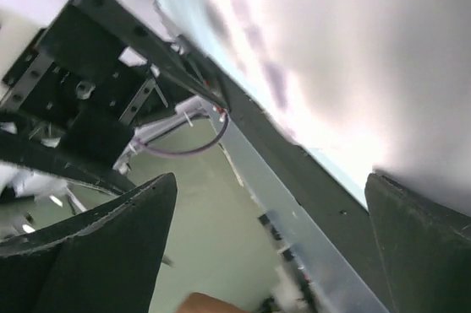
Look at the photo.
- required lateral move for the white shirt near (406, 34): right
